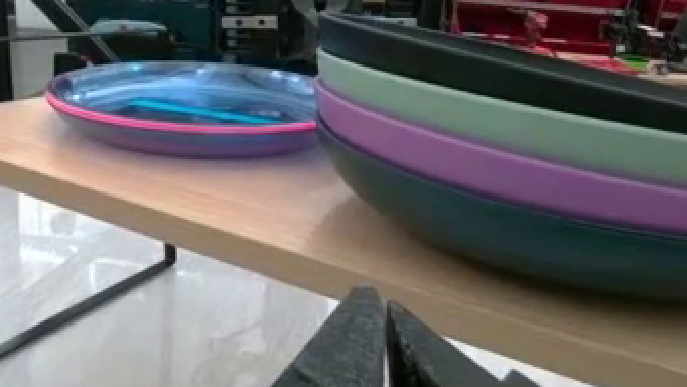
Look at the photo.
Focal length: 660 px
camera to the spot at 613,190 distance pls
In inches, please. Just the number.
6.0
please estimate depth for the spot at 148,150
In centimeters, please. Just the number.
27.3
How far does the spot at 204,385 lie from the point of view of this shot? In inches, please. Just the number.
14.3
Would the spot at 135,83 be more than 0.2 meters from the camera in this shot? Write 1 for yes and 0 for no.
1
